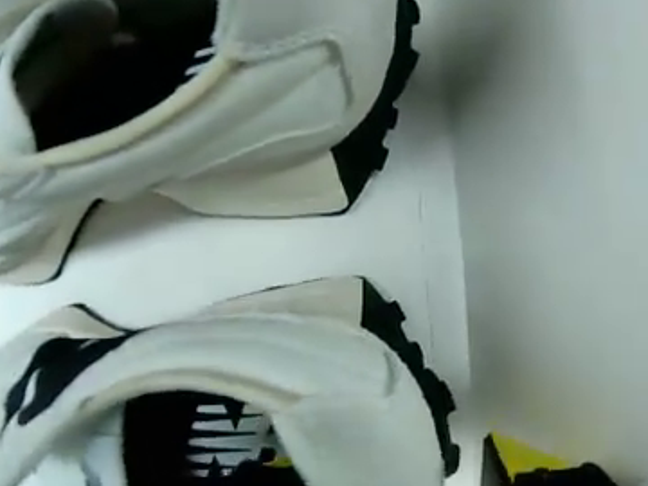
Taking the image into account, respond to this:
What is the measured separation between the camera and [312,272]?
0.160 meters

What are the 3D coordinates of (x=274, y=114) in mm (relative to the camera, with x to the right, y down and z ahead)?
(-13, -31, 89)

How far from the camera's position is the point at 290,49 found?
0.071 m

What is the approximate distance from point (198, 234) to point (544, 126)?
142mm

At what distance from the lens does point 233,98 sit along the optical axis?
0.078 metres

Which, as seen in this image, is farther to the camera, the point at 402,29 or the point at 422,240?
the point at 422,240

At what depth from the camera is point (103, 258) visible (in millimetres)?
172

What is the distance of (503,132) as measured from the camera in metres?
0.109

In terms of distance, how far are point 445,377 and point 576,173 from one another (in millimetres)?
111

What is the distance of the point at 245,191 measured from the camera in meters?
0.148

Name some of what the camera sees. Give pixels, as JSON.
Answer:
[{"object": "shoe", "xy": [247, 402]}]

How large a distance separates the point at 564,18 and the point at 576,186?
43 mm

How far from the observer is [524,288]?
0.103 meters

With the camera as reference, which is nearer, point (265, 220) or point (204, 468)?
point (204, 468)

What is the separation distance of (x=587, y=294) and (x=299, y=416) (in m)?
0.070

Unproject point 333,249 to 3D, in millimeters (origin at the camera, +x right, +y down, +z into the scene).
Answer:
(4, 3, 159)

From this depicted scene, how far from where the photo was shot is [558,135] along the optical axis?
78 millimetres

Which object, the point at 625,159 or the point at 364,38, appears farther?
the point at 364,38
